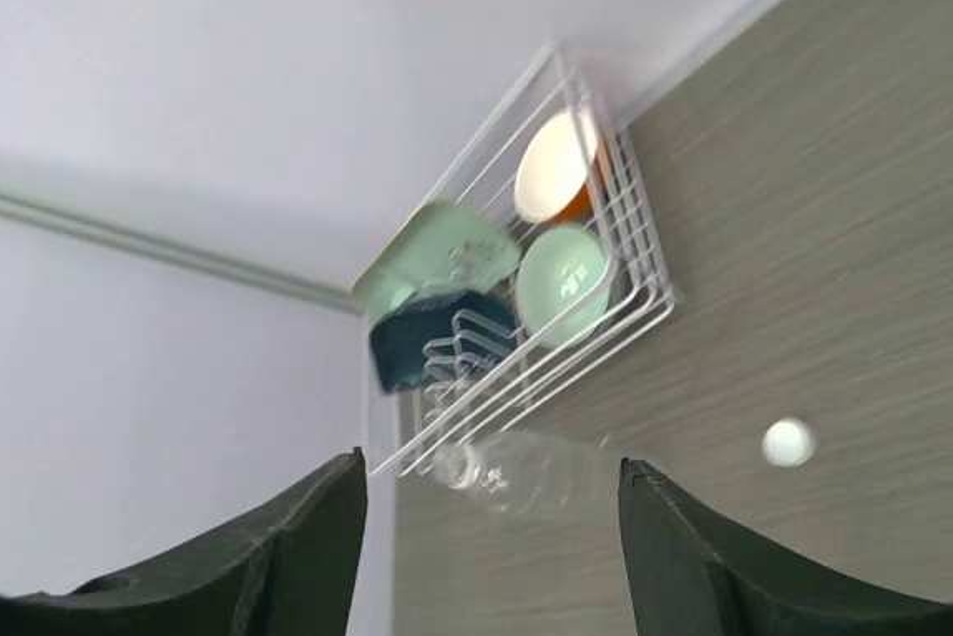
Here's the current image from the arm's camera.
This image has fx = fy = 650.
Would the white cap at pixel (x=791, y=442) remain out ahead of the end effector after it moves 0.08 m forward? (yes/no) Yes.
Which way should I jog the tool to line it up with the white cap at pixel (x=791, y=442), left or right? Right.
